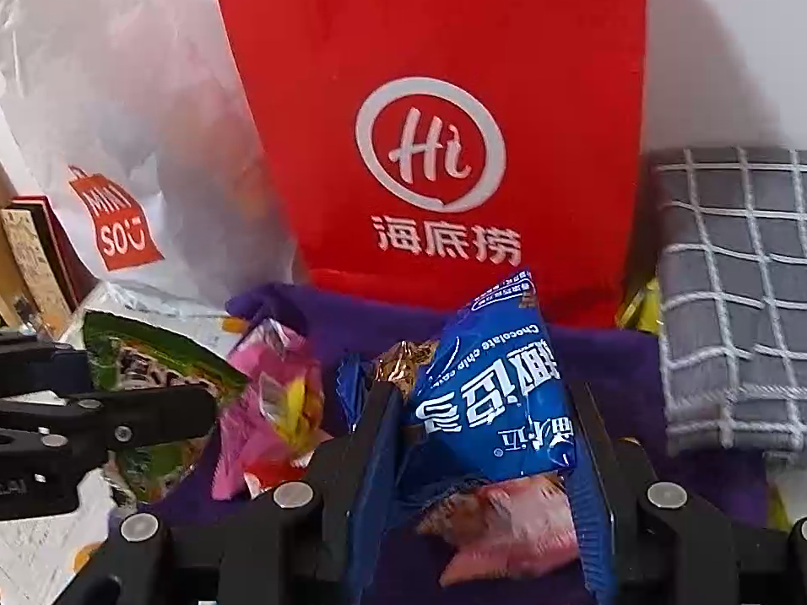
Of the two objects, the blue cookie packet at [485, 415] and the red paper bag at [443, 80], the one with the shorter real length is the blue cookie packet.
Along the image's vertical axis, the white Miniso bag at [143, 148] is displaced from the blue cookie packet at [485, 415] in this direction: up.
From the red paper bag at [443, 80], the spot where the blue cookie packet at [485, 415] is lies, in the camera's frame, 1.9 cm right, 12.2 cm down and 14.1 cm back.
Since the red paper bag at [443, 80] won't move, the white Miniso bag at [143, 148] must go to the right in the image to meet it.
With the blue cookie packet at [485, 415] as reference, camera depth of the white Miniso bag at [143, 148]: farther.
